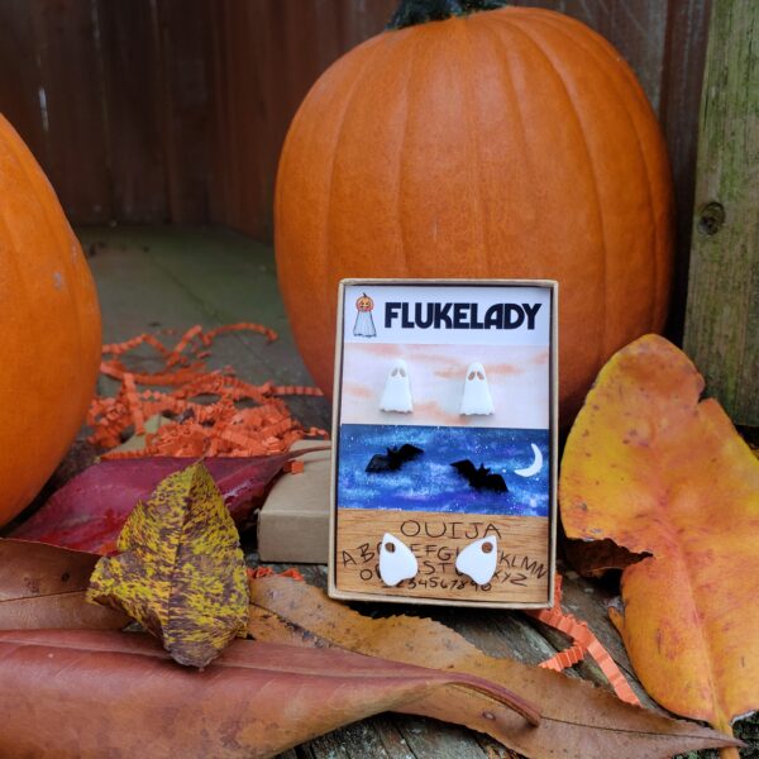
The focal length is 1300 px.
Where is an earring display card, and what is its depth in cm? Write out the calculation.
Pixel: (445, 442)
Endpoints: (443, 601), (450, 280)
Apparent size = √((450 - 443)² + (601 - 280)²) = 321 px
Real size ≈ 9.7 cm
Depth = focal length · real size / apparent size = 1300 · 9.7 / 321 = 39.3 cm
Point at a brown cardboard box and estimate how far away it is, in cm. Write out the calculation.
Pixel: (297, 512)
Endpoints: (285, 561), (319, 442)
Apparent size = √((319 - 285)² + (561 - 442)²) = 124 px
Real size ≈ 4.1 cm
Depth = focal length · real size / apparent size = 1300 · 4.1 / 124 = 43.0 cm
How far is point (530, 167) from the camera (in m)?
0.460
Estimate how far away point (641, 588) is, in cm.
38.8
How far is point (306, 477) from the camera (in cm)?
45.1
